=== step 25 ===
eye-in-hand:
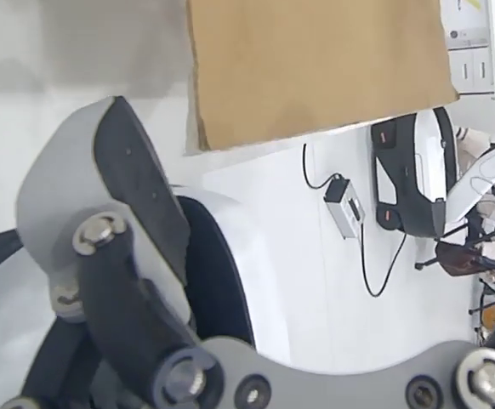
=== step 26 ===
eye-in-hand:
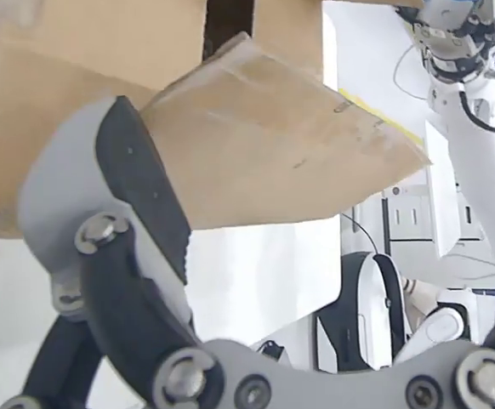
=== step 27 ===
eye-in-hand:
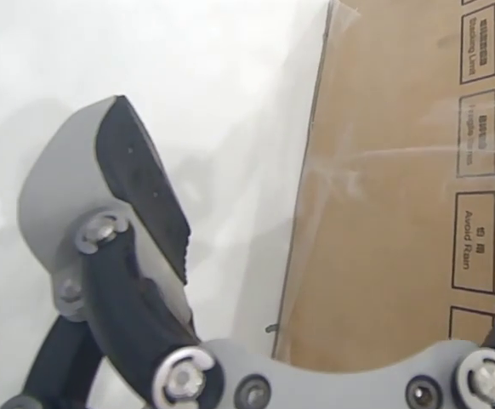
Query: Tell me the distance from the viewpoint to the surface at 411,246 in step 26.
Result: The surface at 411,246 in step 26 is at a depth of 117.1 inches.
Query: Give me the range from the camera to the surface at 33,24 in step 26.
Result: The depth of the surface at 33,24 in step 26 is 6.6 inches.
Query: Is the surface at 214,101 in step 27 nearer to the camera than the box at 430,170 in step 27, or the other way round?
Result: Looking at the box at 430,170 in step 27 and the surface at 214,101 in step 27, the camera sits closer to the box at 430,170 in step 27.
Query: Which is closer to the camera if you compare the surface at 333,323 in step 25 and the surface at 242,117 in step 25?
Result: In the depth comparison of the surface at 333,323 in step 25 and the surface at 242,117 in step 25, the closer one is the surface at 242,117 in step 25.
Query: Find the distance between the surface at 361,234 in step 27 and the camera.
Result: The picture puts the surface at 361,234 in step 27 at a depth of 7.5 inches.
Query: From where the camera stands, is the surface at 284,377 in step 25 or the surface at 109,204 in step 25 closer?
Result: Comparing how far the surface at 284,377 in step 25 and the surface at 109,204 in step 25 are from the camera, the nearer is the surface at 284,377 in step 25.
